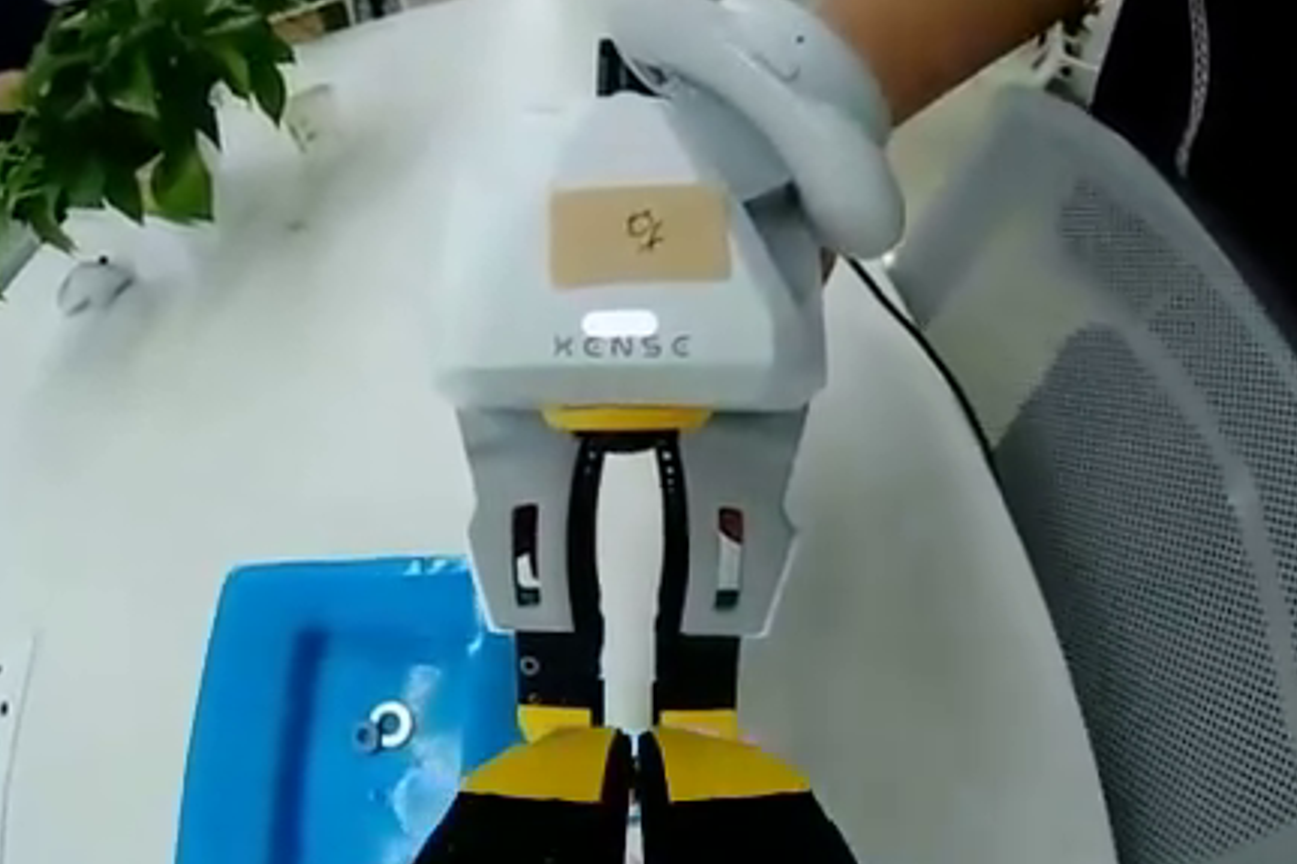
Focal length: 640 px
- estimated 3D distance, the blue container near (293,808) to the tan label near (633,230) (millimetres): 260
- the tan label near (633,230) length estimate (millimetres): 25
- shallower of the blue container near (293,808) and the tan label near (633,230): tan label
